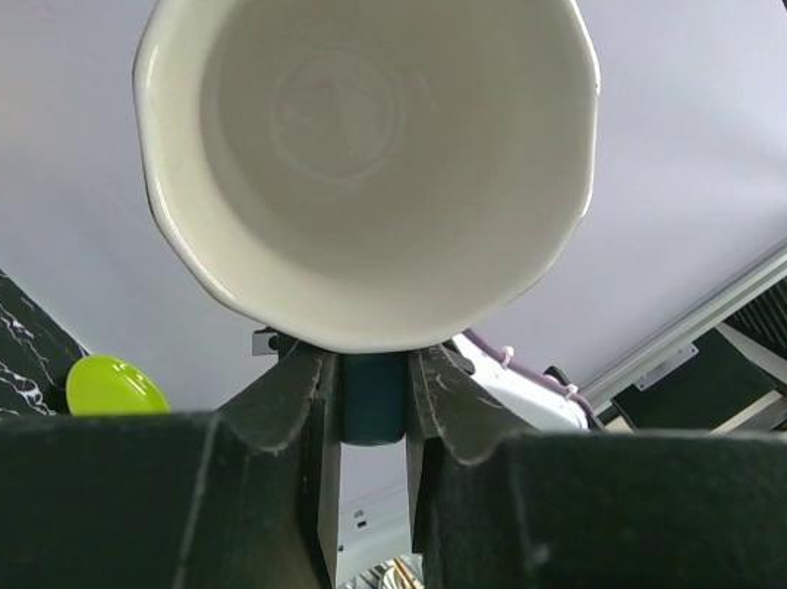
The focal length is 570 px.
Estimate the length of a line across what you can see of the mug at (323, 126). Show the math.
Physical size ≈ 8.1 cm
Edge pixels: (139, 126), (594, 126)
Size in the image = 594 - 139 = 455 px
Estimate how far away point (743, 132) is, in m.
0.748
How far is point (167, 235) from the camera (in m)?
0.101
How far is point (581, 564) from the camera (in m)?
0.035
